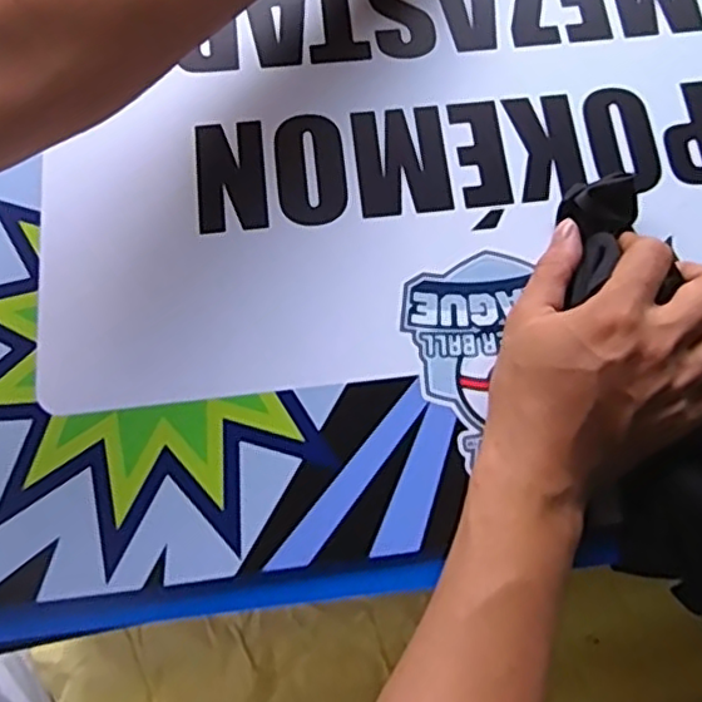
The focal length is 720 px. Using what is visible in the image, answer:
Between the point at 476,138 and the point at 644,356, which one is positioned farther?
the point at 476,138

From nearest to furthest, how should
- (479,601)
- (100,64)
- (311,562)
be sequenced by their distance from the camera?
(100,64) < (479,601) < (311,562)

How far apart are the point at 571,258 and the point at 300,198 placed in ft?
0.511

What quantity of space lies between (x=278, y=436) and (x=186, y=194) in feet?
0.476

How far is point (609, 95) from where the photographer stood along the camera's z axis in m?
0.427

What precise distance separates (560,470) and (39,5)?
1.026ft

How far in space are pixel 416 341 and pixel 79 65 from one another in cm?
22.3

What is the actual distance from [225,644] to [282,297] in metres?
0.215

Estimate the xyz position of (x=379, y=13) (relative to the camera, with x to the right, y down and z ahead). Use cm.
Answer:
(1.8, -21.7, 43.1)

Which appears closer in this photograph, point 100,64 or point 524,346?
point 100,64

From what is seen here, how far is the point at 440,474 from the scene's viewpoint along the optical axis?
402mm

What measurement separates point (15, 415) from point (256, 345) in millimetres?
128

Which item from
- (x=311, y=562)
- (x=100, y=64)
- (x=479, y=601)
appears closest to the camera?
(x=100, y=64)

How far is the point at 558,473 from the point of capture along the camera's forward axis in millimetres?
359

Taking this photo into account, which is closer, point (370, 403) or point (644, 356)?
point (644, 356)

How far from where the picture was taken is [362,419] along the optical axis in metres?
0.403

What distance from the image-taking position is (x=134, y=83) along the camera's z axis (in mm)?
327

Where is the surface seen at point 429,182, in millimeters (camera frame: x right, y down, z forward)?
(47, -101, 418)

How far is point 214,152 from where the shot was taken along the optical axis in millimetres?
414

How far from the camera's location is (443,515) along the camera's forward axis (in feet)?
1.309

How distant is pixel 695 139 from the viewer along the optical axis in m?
0.424

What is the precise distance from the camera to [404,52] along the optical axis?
1.409 feet

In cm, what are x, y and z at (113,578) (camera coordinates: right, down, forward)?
(-11.6, 10.5, 38.8)
